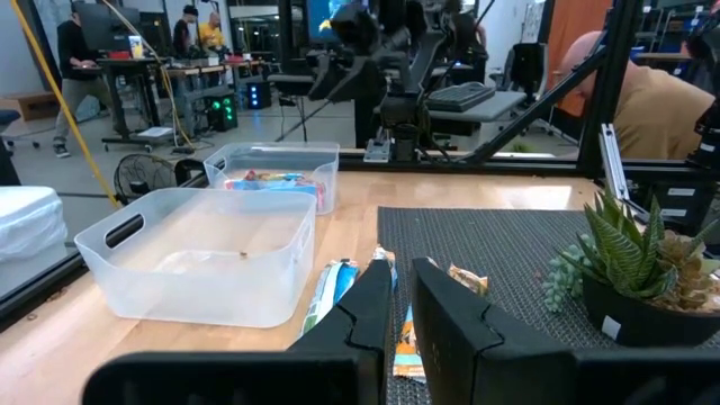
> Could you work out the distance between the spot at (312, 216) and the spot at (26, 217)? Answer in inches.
51.3 inches
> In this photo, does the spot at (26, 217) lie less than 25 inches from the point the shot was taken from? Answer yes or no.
No
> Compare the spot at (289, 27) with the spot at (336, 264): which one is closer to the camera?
The spot at (336, 264)
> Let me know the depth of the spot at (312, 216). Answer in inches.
15.6 inches
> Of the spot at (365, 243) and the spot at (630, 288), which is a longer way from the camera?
The spot at (365, 243)
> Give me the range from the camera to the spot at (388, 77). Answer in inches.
20.8 inches
